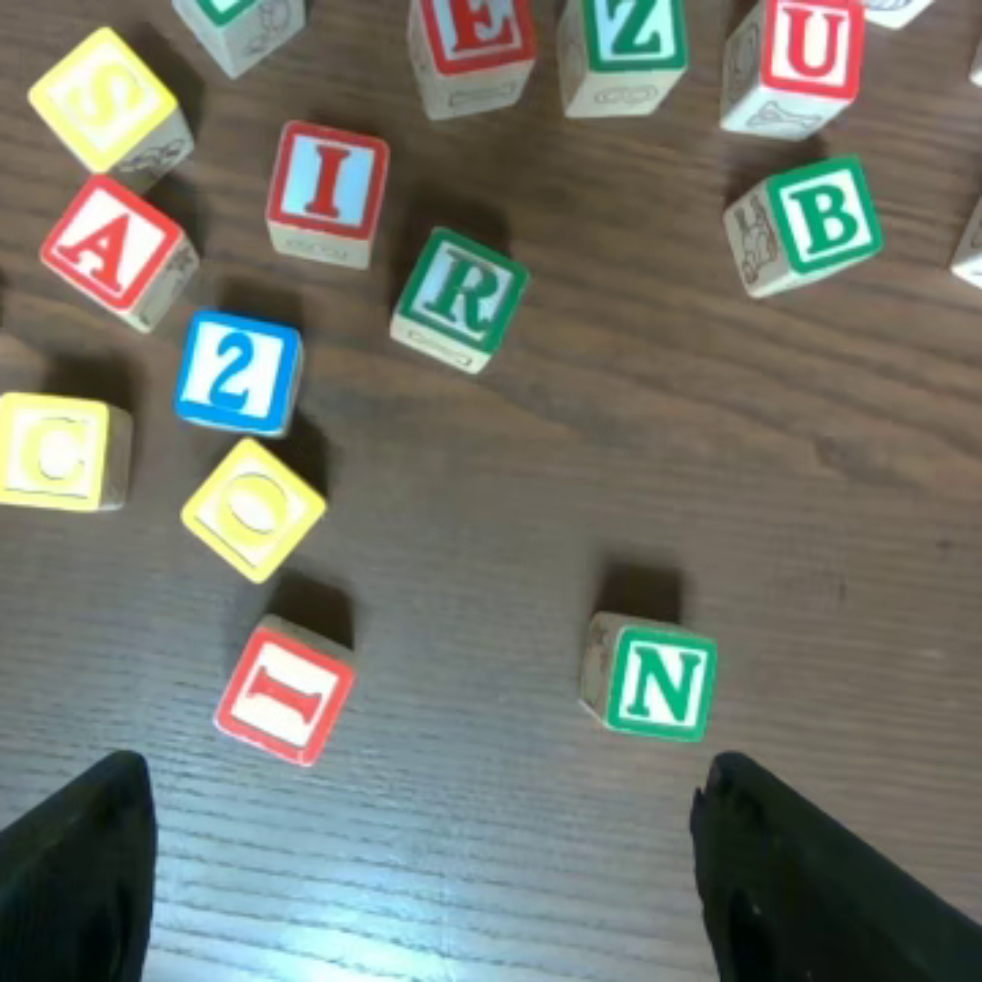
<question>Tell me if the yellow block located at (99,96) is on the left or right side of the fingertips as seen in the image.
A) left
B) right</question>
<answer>A</answer>
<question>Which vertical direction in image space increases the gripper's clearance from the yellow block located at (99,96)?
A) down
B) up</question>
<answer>A</answer>
